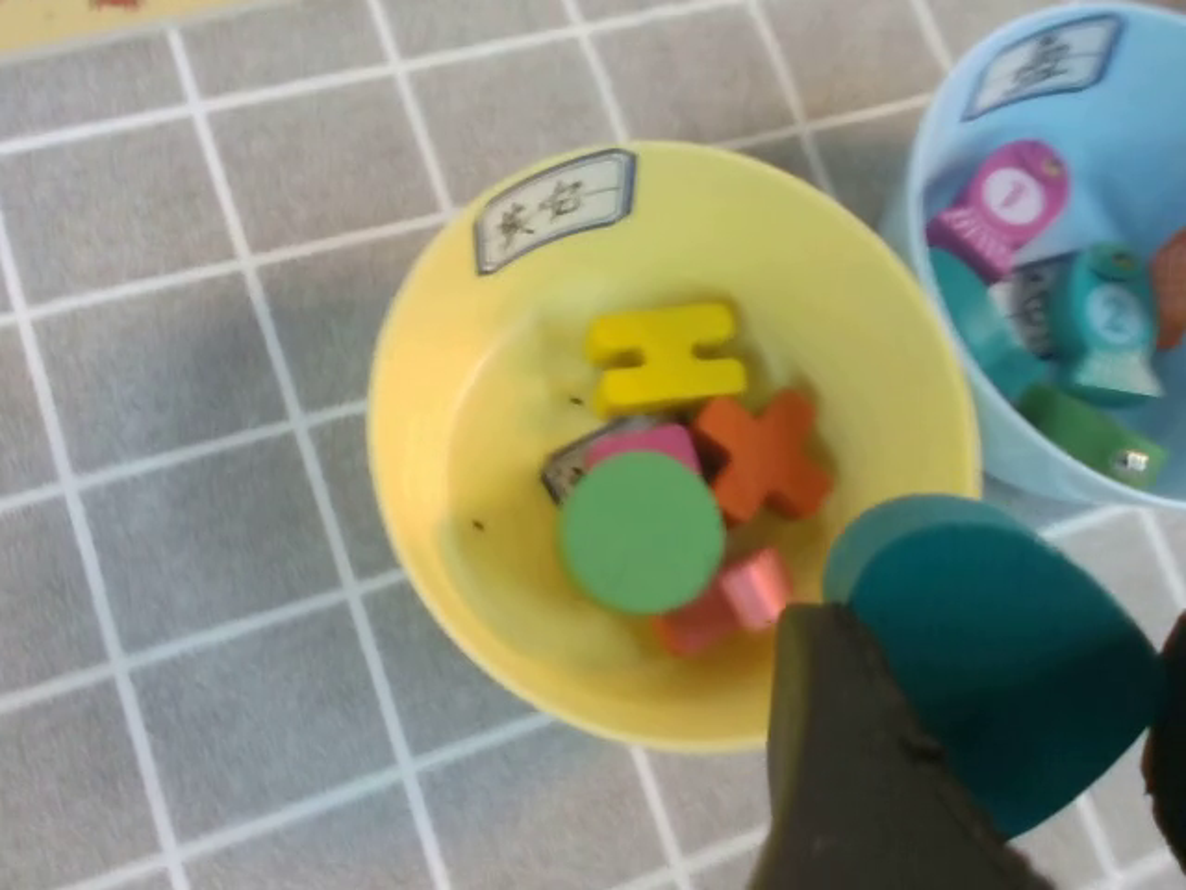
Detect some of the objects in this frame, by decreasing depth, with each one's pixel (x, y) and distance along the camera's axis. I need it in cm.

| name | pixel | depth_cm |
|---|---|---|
| magenta toy piece | [1021, 188] | 27.6 |
| light blue bowl | [1103, 86] | 27.3 |
| teal toy piece | [1103, 314] | 27.1 |
| teal toy piece | [994, 342] | 26.0 |
| green block | [1079, 429] | 25.8 |
| yellow bowl | [480, 371] | 25.0 |
| yellow H-shaped block | [660, 345] | 25.0 |
| orange cross-shaped block | [768, 462] | 24.6 |
| pink block | [673, 440] | 24.6 |
| pink block | [708, 620] | 23.6 |
| green round block | [642, 533] | 23.3 |
| red block | [751, 594] | 23.2 |
| pink block | [757, 588] | 23.0 |
| teal toy piece | [1031, 679] | 11.7 |

